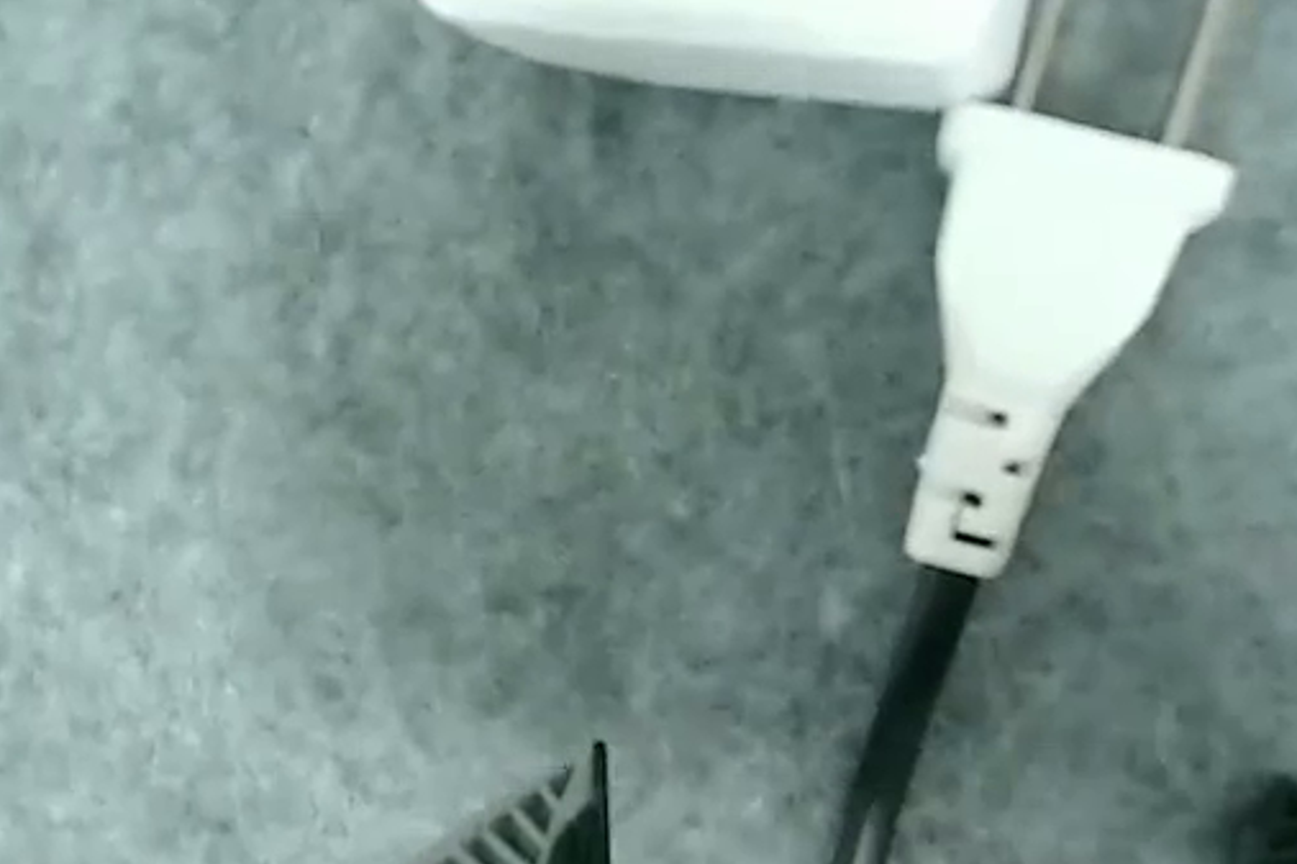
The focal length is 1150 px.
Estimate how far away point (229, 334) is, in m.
0.127
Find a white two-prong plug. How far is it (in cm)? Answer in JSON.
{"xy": [1057, 247], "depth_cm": 10.0}
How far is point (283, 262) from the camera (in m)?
0.124
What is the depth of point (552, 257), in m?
0.118
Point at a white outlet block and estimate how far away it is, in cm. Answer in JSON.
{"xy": [731, 21], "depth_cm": 9.2}
